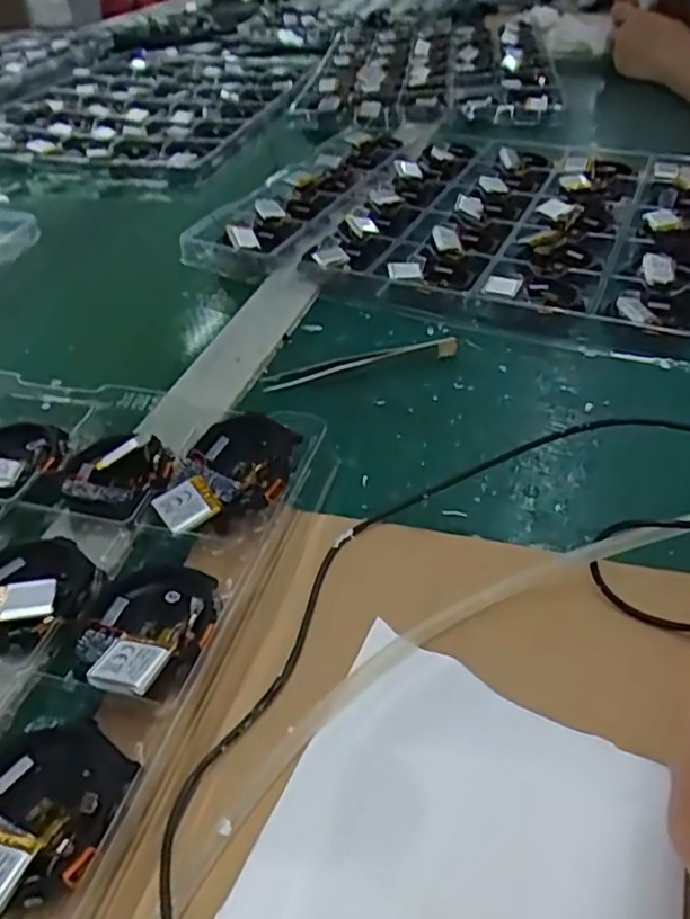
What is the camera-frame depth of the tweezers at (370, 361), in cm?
39.3
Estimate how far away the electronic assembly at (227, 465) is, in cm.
30.0
